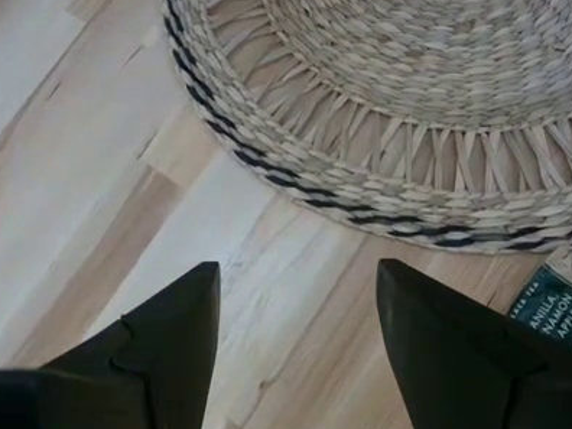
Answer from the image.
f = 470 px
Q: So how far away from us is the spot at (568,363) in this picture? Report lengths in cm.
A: 6.3 cm
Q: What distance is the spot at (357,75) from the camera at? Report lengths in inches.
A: 10.4 in
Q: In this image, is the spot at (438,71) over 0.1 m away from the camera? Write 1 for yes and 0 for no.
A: 1
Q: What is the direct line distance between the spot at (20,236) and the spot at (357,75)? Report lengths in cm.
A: 22.0 cm
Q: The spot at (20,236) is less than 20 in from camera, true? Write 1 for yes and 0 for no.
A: 1
